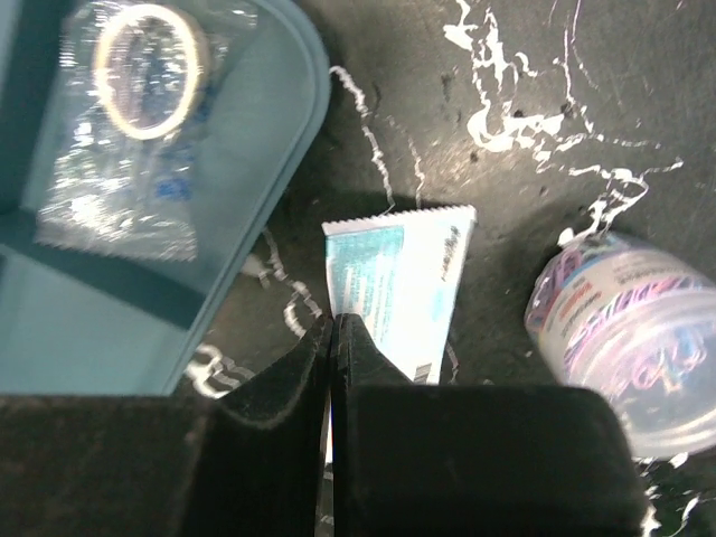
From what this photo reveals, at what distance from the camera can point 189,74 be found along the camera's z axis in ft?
0.410

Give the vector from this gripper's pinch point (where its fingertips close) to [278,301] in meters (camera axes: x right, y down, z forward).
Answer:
(-0.024, -0.005, 0.028)

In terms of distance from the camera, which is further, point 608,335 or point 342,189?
point 342,189

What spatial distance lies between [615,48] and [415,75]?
0.062m

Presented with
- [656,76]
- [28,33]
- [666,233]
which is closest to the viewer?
[28,33]

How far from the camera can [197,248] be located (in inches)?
6.43

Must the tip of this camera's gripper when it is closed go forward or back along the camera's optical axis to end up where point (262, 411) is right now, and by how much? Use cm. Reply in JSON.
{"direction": "back", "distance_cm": 8.0}

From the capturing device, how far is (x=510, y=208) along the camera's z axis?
15.9cm

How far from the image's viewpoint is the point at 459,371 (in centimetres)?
19.5

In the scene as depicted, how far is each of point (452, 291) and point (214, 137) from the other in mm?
101

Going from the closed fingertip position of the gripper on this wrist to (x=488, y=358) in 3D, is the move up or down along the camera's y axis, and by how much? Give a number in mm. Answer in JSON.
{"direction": "down", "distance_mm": 21}

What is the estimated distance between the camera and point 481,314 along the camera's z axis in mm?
181

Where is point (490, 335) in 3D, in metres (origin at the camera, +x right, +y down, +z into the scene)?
(0.056, 0.026, 0.186)

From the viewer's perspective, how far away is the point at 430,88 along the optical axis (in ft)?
0.461

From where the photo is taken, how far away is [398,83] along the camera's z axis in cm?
14.0

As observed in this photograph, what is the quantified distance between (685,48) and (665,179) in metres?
0.042

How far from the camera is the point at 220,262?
16.6cm

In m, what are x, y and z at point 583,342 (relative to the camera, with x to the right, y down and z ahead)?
(0.068, 0.021, 0.132)

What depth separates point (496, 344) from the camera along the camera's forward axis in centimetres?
18.8

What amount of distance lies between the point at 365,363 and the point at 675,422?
11.1 centimetres

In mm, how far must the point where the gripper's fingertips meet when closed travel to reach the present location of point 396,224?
40

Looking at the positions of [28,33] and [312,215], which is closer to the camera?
[28,33]

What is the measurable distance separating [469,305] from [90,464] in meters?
0.162

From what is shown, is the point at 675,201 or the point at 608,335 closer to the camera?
the point at 608,335

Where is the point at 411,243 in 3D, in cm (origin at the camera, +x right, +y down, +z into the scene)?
(1.9, -1.0, 15.6)

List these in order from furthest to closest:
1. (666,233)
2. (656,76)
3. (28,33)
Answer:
(666,233) → (656,76) → (28,33)

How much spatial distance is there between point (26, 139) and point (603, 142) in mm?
190
